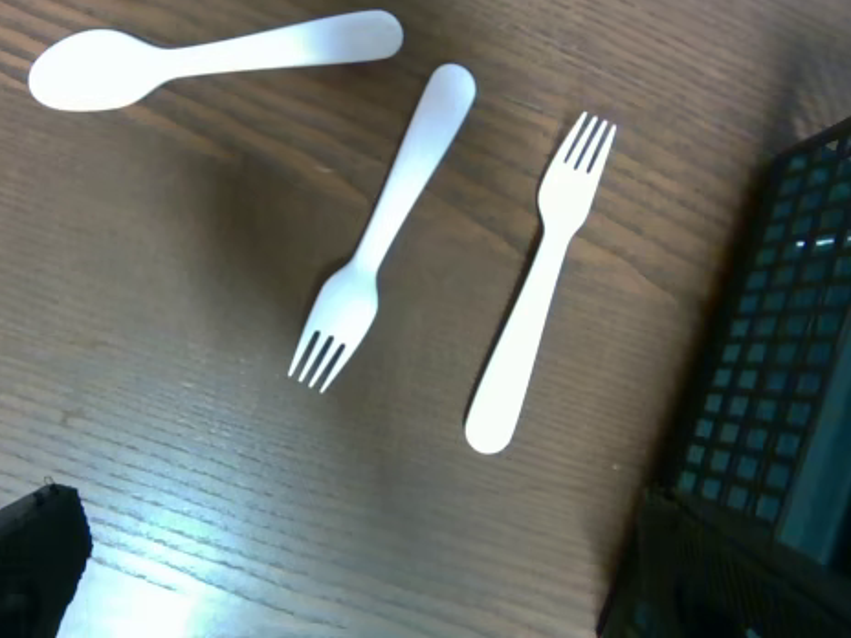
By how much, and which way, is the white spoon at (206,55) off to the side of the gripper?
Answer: left by 0.065 m
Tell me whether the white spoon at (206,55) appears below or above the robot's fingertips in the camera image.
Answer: above
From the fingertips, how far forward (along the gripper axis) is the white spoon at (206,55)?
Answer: 0.207 m
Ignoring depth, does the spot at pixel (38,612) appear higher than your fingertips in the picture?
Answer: no
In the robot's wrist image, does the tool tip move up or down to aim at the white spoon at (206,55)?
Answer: up
